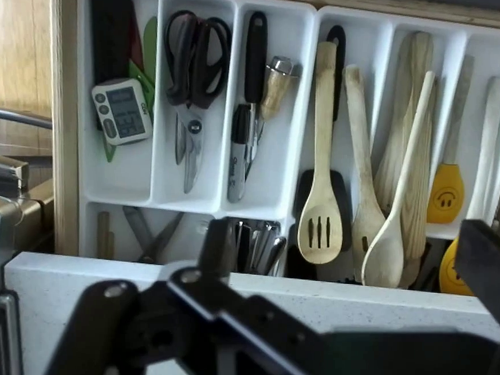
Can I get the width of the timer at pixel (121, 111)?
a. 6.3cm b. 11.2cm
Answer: a
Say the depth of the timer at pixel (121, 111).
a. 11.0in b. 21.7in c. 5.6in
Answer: b
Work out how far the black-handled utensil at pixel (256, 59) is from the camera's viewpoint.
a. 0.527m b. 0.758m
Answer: a
